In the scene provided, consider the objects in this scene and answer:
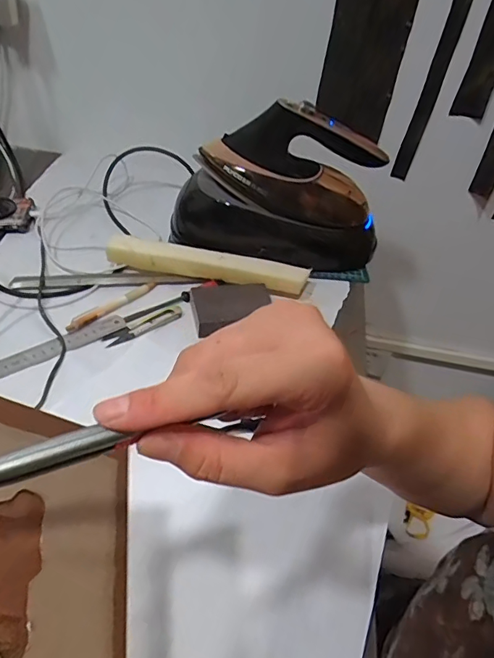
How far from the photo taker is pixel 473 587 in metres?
0.245

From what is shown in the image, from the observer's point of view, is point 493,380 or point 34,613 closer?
point 34,613

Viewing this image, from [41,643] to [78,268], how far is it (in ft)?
1.828

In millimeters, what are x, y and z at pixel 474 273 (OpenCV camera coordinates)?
(467, -113, 976)

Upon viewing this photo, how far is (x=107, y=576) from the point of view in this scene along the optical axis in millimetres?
227

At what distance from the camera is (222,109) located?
1.047 meters

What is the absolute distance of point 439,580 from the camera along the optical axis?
27.1 cm

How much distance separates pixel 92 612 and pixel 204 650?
179 millimetres

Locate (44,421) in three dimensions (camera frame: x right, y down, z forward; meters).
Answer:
(-0.098, 0.045, 0.231)

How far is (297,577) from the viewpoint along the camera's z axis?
39.0 cm

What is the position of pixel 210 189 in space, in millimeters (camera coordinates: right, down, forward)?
(-53, -203, 691)

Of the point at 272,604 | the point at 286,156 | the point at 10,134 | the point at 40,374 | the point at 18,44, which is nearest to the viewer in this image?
the point at 272,604

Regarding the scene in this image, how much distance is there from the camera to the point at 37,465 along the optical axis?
166mm

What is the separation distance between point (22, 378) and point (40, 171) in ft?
1.977

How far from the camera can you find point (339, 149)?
2.263 ft

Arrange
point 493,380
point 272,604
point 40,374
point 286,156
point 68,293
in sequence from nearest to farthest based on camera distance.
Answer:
point 272,604
point 40,374
point 68,293
point 286,156
point 493,380

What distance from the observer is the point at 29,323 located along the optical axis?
58.1 centimetres

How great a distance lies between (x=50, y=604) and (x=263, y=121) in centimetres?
63.8

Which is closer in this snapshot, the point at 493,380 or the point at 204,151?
the point at 204,151

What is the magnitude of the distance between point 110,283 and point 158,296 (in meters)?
0.068

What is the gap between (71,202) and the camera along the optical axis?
775 millimetres

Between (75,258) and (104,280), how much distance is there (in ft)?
0.242

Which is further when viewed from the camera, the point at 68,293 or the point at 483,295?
the point at 483,295
